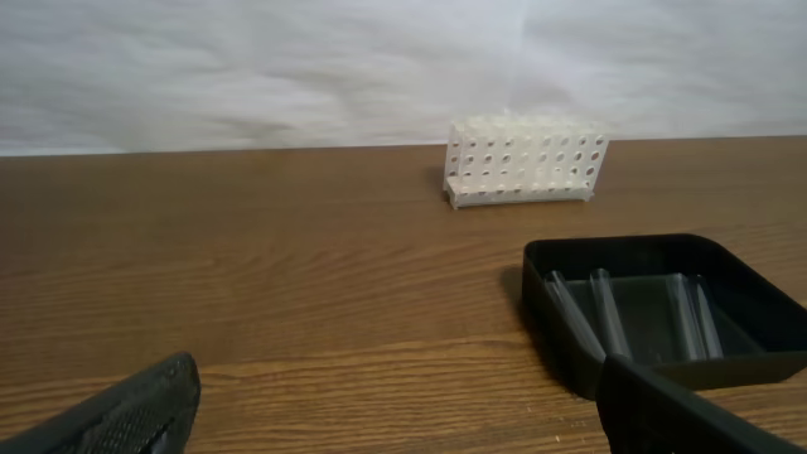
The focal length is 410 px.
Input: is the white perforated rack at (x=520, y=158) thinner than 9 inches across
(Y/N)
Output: Y
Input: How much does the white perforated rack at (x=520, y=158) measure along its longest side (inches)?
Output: It measures roughly 7.3 inches.
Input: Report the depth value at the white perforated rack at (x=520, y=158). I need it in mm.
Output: The white perforated rack at (x=520, y=158) sits about 461 millimeters away.
